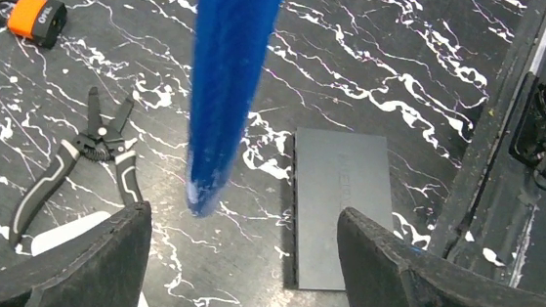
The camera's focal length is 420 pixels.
(1) If the camera swivels sideways, in which direction, left or right, does the lock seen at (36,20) get centred before it is lost?
Solution: Left.
(2) If the image were cropped to keep only x < width / 2, would the lock be cut out?
Solution: No.
